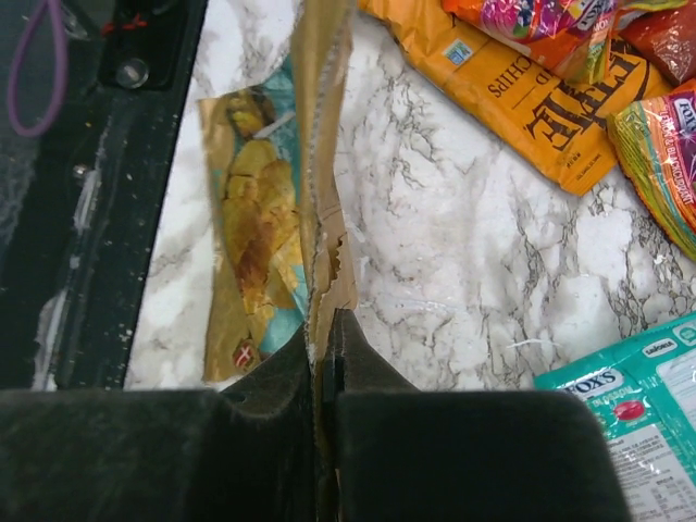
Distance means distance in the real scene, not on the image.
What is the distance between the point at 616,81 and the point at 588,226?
0.128m

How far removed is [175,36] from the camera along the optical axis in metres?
0.395

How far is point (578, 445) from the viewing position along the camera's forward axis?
3.2 centimetres

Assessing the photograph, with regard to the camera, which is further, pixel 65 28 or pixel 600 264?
pixel 65 28

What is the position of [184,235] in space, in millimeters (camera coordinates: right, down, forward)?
(-138, -23, 356)

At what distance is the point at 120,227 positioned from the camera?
363 millimetres

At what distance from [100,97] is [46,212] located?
0.116m

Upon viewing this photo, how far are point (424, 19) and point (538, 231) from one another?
194 mm

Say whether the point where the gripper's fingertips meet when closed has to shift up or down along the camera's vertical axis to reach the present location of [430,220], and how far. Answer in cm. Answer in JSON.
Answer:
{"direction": "up", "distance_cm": 5.2}

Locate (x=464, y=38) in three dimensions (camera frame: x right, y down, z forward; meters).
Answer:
(0.096, -0.188, 0.356)

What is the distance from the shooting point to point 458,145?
0.353m

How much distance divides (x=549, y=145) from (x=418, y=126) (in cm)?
10.6

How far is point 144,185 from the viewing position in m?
0.369

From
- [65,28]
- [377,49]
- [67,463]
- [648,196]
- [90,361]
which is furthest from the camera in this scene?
[65,28]

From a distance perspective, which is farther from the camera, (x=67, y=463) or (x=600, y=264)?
(x=600, y=264)

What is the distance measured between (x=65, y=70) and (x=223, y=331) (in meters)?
0.302

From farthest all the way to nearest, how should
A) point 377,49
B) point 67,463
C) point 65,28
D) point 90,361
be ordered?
point 65,28
point 377,49
point 90,361
point 67,463

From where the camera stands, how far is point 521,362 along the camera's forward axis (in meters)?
0.312

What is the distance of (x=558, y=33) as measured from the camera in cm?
31.9

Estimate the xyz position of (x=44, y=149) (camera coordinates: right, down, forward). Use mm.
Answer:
(-277, -103, 383)

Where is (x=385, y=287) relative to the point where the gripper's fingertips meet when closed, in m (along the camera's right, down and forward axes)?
(0.034, 0.001, 0.183)

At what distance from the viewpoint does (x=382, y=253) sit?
0.339 metres

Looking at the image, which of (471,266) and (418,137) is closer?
(471,266)

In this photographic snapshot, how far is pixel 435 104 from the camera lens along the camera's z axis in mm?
363

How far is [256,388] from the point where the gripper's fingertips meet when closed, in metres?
0.071

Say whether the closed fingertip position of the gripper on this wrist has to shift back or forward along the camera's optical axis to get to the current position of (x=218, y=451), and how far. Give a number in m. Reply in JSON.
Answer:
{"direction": "back", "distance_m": 0.116}

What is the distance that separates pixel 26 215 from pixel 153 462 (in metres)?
0.437
